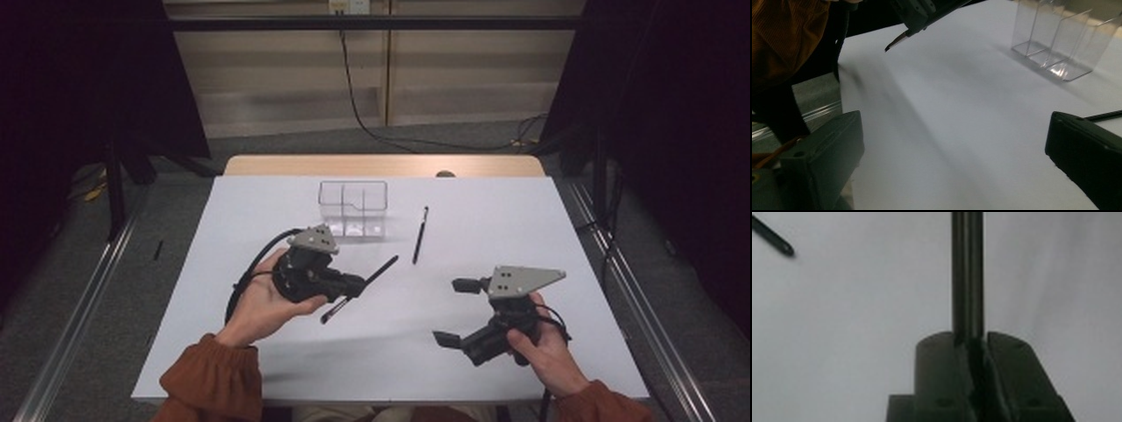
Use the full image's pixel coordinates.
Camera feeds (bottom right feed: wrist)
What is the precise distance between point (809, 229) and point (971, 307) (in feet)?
0.750

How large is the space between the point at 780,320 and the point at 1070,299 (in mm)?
179

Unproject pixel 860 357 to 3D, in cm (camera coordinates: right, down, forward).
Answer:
(-4.2, 2.2, 24.7)

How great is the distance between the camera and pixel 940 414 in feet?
0.252

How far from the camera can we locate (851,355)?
0.247m

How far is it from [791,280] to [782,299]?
14mm

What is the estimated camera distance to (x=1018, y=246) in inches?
12.46

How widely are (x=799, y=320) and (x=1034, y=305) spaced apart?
0.470ft

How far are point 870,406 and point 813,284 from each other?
8.4cm

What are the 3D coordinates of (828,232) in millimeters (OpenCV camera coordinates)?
(-70, -54, 295)

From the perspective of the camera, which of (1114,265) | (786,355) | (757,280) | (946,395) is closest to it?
(946,395)

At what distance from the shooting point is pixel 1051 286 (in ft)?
0.987

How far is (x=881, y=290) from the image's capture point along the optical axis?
27.6 cm

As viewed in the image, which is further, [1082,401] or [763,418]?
[1082,401]

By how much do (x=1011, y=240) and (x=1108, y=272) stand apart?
70mm

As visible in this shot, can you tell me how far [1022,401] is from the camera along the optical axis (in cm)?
7.7

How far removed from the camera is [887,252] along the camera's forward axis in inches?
11.53

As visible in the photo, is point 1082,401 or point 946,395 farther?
point 1082,401

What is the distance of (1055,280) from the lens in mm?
305

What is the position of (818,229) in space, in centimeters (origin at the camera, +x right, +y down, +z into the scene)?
(-7.6, -5.6, 29.4)

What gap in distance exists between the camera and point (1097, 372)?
26.8cm

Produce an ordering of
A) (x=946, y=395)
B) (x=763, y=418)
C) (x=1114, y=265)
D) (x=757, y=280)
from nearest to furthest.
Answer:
(x=946, y=395)
(x=763, y=418)
(x=757, y=280)
(x=1114, y=265)

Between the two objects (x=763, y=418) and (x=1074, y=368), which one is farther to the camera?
(x=1074, y=368)
